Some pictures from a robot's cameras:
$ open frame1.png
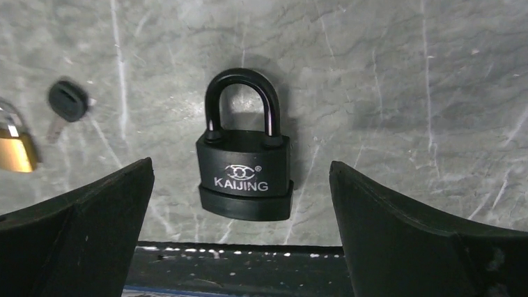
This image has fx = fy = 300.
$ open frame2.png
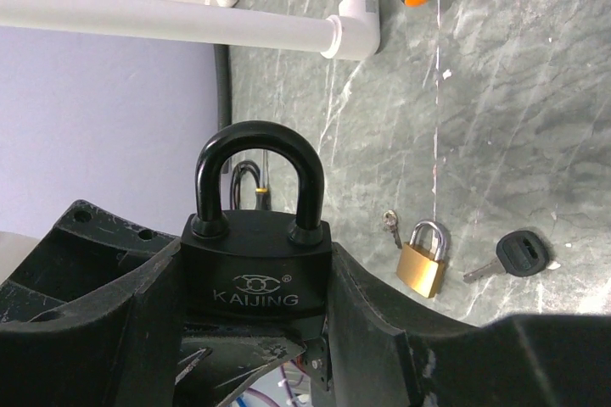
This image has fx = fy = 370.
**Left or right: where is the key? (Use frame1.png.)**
left

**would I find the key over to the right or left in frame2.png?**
right

